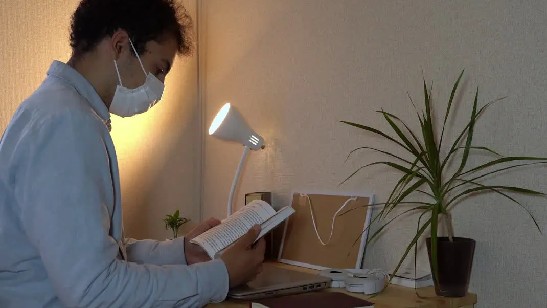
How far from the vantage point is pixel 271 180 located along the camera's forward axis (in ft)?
6.75

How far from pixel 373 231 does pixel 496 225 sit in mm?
369

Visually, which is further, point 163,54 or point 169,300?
point 163,54

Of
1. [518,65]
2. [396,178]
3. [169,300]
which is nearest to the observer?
[169,300]

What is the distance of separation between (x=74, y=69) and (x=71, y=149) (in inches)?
11.8

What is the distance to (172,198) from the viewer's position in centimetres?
234

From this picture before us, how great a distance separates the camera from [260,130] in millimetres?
2110

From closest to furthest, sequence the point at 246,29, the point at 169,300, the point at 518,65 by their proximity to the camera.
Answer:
the point at 169,300 → the point at 518,65 → the point at 246,29

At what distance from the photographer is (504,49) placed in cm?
139

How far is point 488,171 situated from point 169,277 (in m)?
0.82

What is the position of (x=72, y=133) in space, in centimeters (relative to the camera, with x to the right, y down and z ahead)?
(-39, -4, 108)

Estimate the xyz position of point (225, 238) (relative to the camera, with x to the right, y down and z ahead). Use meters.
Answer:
(-0.13, 0.22, 1.49)

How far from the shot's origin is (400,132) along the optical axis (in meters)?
1.41

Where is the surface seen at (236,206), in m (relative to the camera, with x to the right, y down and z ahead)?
(-0.15, 0.21, 2.23)

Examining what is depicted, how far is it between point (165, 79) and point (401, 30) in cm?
106

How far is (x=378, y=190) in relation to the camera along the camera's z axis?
1.67 metres

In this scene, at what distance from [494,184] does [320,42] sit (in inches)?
29.9

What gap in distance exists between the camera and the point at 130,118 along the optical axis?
222 cm

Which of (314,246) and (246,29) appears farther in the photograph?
(246,29)

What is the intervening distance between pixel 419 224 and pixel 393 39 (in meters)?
0.53

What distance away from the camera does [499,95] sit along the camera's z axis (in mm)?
1394

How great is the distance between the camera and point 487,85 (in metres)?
1.42

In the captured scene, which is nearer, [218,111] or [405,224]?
[405,224]
